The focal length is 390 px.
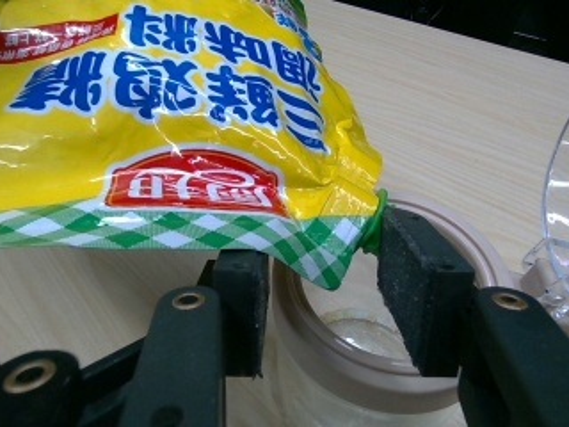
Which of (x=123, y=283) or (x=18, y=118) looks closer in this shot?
(x=18, y=118)

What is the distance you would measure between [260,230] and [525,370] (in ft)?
0.173

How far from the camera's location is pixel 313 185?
0.302 ft

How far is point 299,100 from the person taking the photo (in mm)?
99

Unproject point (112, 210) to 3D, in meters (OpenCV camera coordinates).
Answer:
(-0.035, -0.001, 0.079)

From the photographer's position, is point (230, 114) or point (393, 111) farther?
point (393, 111)

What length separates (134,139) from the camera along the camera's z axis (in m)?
0.084

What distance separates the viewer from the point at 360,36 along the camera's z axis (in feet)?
1.706

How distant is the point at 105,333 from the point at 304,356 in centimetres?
14.6

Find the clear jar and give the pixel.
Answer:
(360, 351)

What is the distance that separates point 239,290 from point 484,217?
253 mm

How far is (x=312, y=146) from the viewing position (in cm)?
9.6

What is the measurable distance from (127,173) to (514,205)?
288 millimetres

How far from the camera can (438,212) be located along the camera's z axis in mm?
144

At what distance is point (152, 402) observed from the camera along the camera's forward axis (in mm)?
47

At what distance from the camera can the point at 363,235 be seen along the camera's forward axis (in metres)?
0.093

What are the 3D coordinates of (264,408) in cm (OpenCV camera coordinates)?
(-1.0, 9.4, 18.6)

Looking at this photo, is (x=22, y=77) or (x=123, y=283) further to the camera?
(x=123, y=283)
